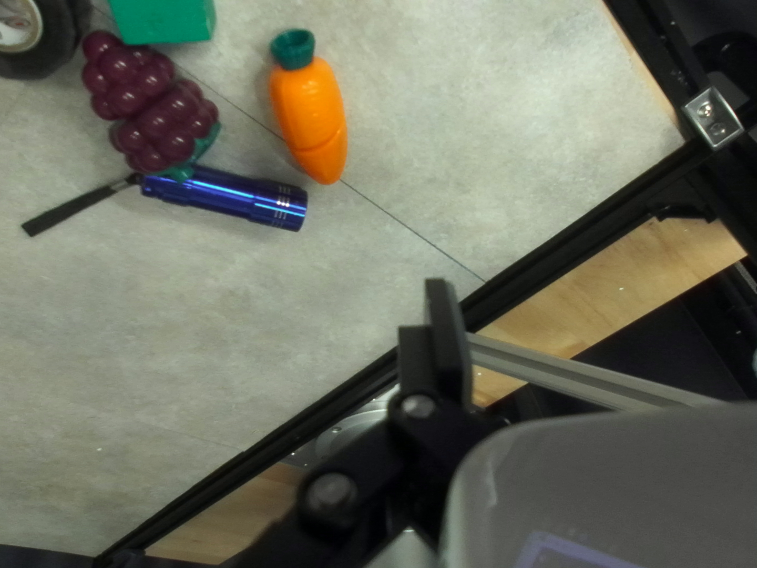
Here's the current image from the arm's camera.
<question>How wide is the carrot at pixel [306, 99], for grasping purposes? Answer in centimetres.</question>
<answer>Approx. 3.3 cm.</answer>
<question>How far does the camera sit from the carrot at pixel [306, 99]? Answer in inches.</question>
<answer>Approx. 10.5 in.</answer>
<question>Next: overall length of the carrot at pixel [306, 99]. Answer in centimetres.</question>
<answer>Approx. 7.8 cm.</answer>
